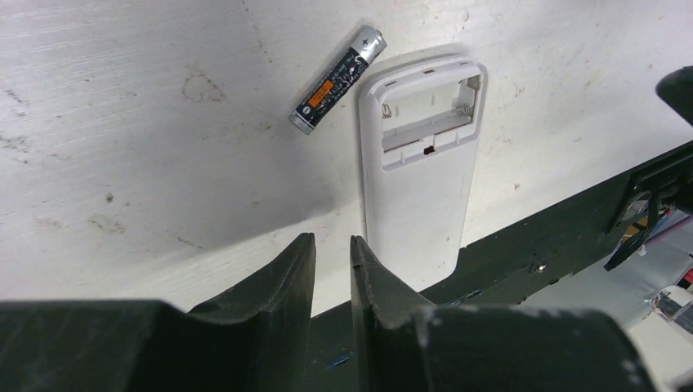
So how far away from us is the remote control @ column 421, row 163 in this picture? Roughly is fine. 6 inches
Which sits closer to the camera, the dark battery @ column 337, row 79 or point column 392, row 141, in this frame? the dark battery @ column 337, row 79
Tell me the distance between the camera and point column 435, row 154. Roughly is fine. 6 inches
nearer the camera? point column 208, row 73 or point column 564, row 60 point column 208, row 73
In this image, is point column 439, row 186 over 10 inches away from the camera? no
Compute the depth of point column 102, row 132 in camera coordinates. Roughly is fine. 4 inches
Along the viewing direction, how far away is point column 450, row 199? Roughly is fine. 7 inches
